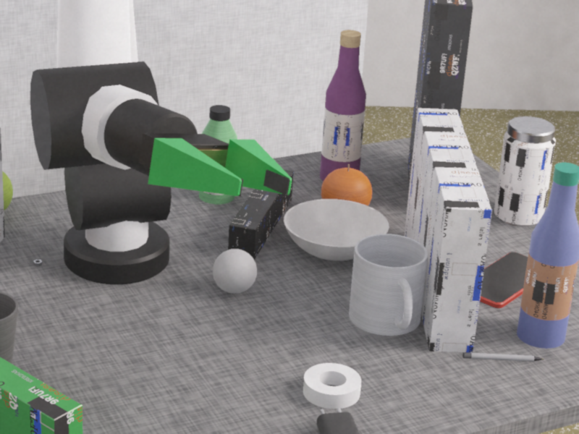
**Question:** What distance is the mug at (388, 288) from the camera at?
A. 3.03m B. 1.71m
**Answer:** B.

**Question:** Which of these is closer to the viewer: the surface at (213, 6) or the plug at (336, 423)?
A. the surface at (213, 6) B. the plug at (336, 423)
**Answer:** B.

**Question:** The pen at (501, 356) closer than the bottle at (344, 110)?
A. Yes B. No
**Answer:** A.

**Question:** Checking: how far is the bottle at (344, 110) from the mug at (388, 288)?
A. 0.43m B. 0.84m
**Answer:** A.

